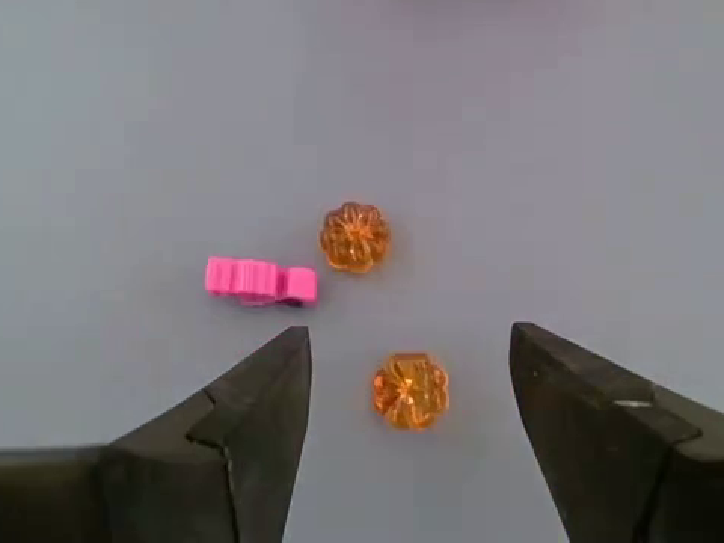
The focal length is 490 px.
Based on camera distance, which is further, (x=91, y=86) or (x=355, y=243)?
(x=91, y=86)

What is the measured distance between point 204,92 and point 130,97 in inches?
1.08

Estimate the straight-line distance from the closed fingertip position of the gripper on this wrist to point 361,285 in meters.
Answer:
0.058

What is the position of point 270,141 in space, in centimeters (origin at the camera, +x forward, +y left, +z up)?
(17.7, 3.3, 4.7)

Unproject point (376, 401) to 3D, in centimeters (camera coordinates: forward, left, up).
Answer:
(15.2, -0.4, -4.0)

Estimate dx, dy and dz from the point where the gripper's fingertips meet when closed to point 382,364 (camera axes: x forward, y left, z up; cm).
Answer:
(4.9, 0.4, -1.2)

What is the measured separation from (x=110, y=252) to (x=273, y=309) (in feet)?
0.196

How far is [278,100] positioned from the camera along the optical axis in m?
0.181

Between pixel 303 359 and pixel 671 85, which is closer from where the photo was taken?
pixel 303 359

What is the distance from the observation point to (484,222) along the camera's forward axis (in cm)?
17.1

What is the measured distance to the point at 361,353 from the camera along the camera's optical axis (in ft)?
0.523

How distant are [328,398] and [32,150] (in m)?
0.138

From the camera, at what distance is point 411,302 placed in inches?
6.44

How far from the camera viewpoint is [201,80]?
18.3 cm

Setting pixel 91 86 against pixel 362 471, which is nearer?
pixel 362 471

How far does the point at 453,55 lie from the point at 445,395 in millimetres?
127

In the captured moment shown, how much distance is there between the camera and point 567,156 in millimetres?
177

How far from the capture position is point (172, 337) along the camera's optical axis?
0.160m

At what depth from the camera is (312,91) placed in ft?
0.597

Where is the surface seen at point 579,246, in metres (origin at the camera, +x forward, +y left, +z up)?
(0.169, -0.075, 0.009)

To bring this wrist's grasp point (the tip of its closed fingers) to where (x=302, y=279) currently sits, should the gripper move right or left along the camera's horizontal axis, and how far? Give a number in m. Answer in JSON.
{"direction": "left", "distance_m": 0.030}

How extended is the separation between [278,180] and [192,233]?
0.035 m

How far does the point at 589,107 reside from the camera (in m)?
0.182

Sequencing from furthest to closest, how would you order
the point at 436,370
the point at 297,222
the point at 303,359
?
the point at 297,222 → the point at 436,370 → the point at 303,359

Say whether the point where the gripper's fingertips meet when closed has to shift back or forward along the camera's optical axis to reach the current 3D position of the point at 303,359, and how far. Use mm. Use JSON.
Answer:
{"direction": "back", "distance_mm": 18}

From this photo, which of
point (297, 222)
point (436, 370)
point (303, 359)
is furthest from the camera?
point (297, 222)

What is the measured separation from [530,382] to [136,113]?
16.4 centimetres
